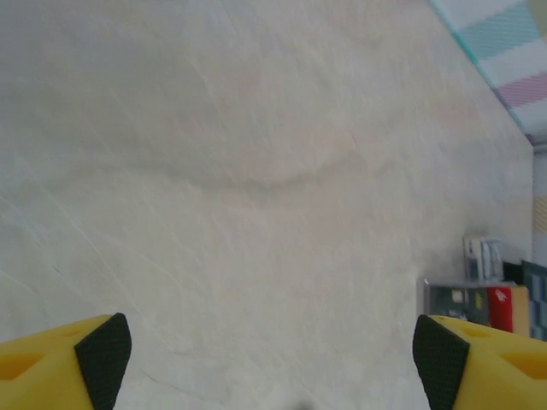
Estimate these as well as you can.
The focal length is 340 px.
Let me know whether the point at (431,49) is farther from the camera than 20 centimetres. Write 1 for yes and 0 for no. -> 1
Would you say the point at (355,104) or the point at (420,163) is farther from the camera? -> The point at (420,163).
I need to know which of the point at (483,318) and the point at (118,330) is farther from the camera. -> The point at (483,318).
How far apart, point to point, are the point at (387,125) and the point at (420,163)? Measure in centimetres. -> 8 centimetres.
Give me the depth of the point at (387,125). Measure in centimetres. -> 36 centimetres.
